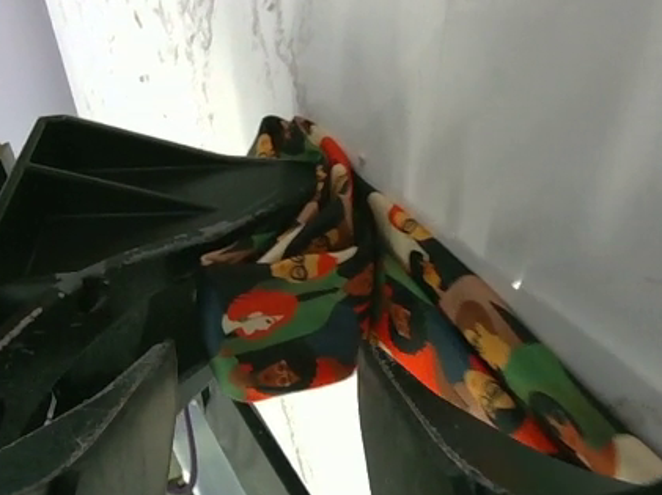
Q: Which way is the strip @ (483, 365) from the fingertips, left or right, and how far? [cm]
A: 4.9 to the right
